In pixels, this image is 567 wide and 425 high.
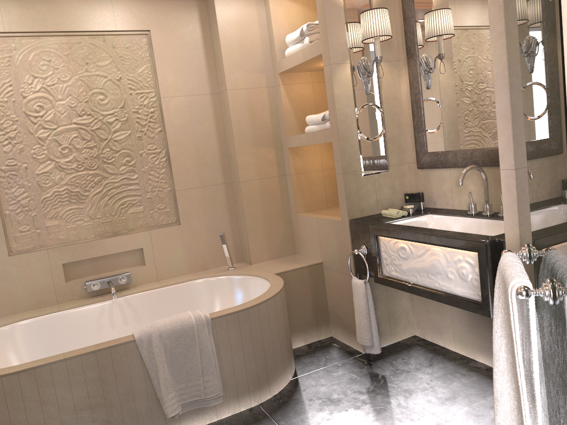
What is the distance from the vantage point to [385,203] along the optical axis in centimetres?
308

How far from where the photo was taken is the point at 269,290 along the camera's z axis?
282cm

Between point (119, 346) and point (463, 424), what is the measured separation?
160 centimetres

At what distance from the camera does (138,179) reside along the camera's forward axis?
3.32 metres

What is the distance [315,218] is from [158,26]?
1665mm

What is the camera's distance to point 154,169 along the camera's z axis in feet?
11.0

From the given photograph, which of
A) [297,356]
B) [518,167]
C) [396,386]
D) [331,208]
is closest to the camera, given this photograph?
[518,167]

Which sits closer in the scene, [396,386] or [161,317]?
[396,386]

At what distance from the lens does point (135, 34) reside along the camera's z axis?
3.25 m

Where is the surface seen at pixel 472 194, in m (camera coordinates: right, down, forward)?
(1.04, -0.10, 2.72)

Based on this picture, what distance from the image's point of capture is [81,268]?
10.5ft

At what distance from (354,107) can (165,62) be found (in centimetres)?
134

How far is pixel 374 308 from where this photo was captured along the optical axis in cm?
284

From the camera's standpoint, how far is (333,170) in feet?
12.1

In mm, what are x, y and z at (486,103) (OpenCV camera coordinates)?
(1035, -558, 2504)

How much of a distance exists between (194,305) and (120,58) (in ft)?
5.60

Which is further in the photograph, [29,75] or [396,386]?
[29,75]

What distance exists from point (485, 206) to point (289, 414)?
1461 mm

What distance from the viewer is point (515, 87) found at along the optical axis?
168cm

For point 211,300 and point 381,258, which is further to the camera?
point 211,300

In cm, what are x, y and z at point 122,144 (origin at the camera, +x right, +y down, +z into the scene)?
(-107, -46, 327)

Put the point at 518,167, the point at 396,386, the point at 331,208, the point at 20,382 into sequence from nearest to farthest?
the point at 518,167
the point at 20,382
the point at 396,386
the point at 331,208

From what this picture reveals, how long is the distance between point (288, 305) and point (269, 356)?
0.61 metres
